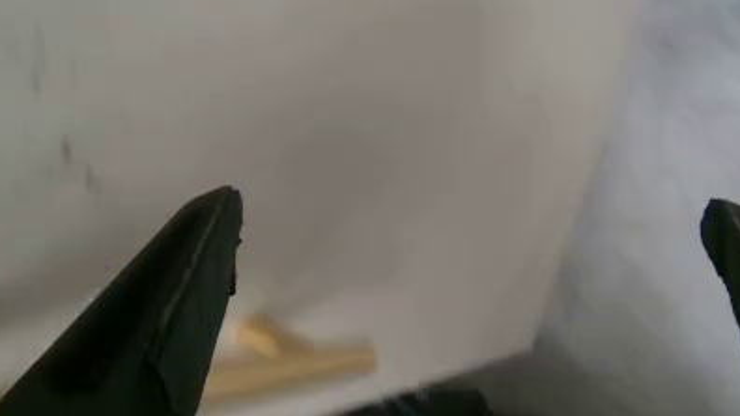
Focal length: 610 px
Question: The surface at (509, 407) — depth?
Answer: 0.733 metres

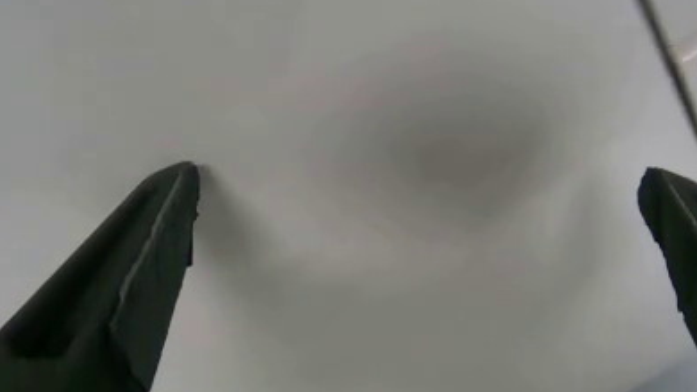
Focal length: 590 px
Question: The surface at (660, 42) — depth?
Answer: 0.163 metres

